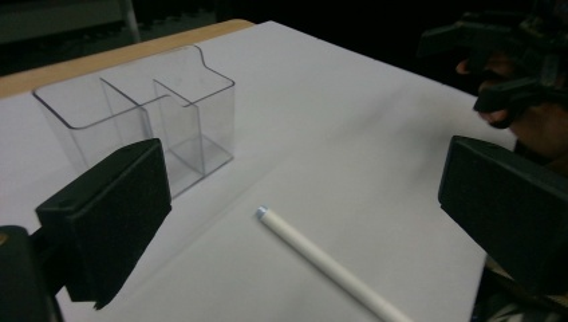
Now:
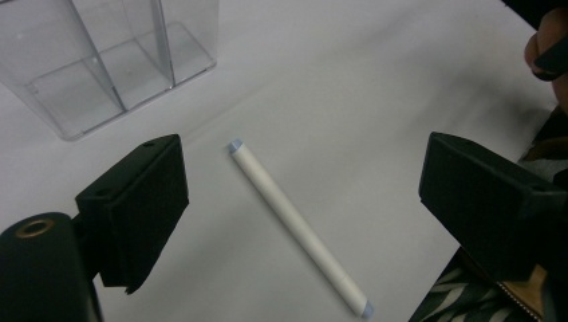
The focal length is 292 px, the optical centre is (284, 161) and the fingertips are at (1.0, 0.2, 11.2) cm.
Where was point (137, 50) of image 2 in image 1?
[172, 157]
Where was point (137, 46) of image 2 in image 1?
[172, 154]
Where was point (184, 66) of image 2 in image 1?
[209, 162]
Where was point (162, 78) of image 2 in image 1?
[194, 173]
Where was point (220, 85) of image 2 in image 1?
[240, 171]
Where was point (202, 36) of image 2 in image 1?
[221, 140]
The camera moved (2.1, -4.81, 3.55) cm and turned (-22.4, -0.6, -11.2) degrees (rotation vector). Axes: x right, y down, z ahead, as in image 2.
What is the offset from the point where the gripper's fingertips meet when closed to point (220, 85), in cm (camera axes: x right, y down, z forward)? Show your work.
In image 1: (240, 171)
Lens distortion: small
With the camera's turn undone = (240, 171) rotated by (22.4, 0.6, 11.2) degrees = (251, 44)
Disparity in y = 44 - 85 = -41 px
Pixels from centre = 44 - 161 = -117 px
Depth = (focal length · move down - pixels from centre · move ahead) / disparity = (292 · (-4.81) - (-117) · 3.55) / (-41) = (-1404.52 - (-415.35)) / (-41) = -989.17 / (-41) = 24.1 cm
Right of the camera = (x - centre x) · depth / focal length = (220 - 284) · 24.1 / 292 = -5.3 cm
Down from the camera = (y - centre y) · depth / focal length = (85 - 161) · 24.1 / 292 = -6.3 cm
Offset = (right, down, depth) - fingertips = (-5.3, -6.3, 24.1) - (1.0, 0.2, 11.2) = (-6.3, -6.5, 12.9) cm
Between the fingers? no
